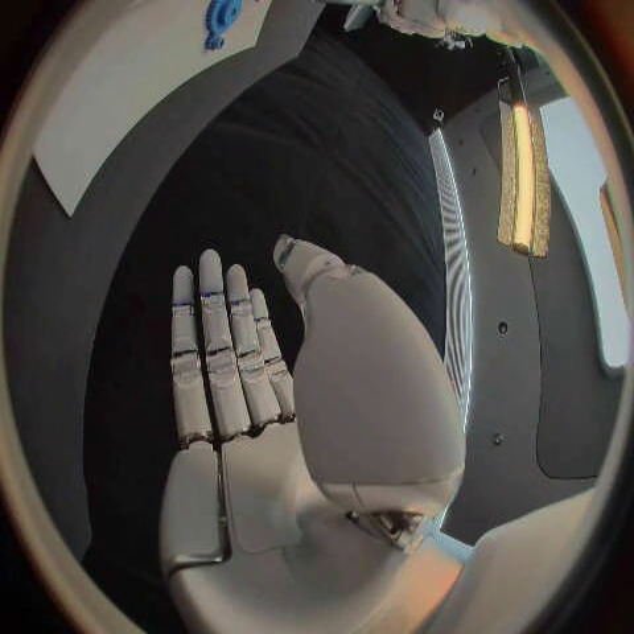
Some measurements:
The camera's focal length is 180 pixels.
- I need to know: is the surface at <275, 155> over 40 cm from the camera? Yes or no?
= yes
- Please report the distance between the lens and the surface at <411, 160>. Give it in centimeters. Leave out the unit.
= 131.2
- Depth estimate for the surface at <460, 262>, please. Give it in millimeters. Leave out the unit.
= 1231
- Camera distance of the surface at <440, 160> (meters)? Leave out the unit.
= 1.586
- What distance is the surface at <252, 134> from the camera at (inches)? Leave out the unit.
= 25.1
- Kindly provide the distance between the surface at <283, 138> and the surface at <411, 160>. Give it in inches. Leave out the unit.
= 53.2
